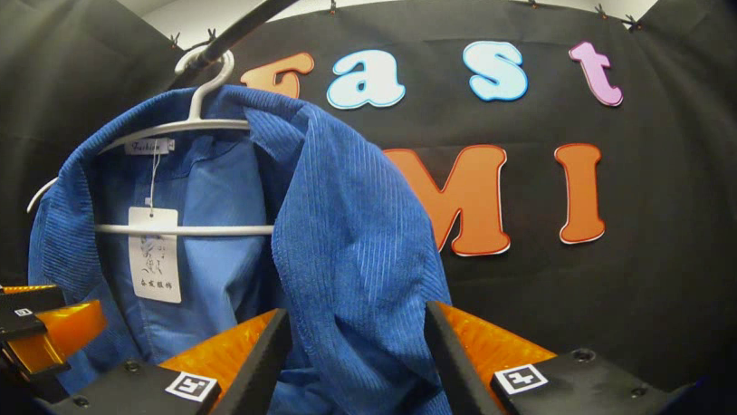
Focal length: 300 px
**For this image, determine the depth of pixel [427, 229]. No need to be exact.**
about 175 mm

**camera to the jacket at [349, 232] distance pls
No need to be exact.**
about 159 mm

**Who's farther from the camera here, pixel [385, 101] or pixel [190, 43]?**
pixel [190, 43]

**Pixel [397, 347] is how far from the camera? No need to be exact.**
about 140 mm

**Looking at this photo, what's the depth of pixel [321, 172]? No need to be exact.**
about 152 mm

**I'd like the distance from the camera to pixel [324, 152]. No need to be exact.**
about 154 mm

